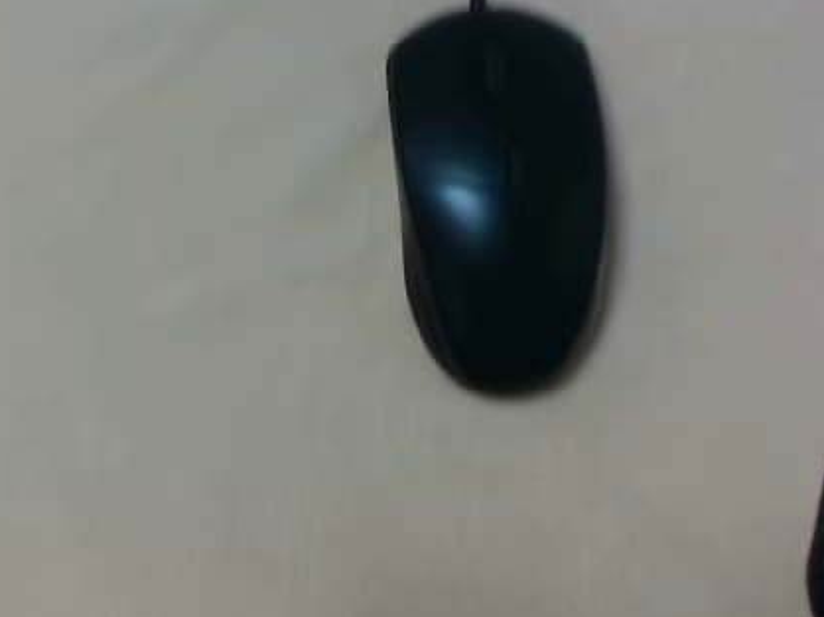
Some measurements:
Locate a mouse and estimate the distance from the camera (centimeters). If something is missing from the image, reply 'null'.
x=499, y=192, 32.4 centimeters
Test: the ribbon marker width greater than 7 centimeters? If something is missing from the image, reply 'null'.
null
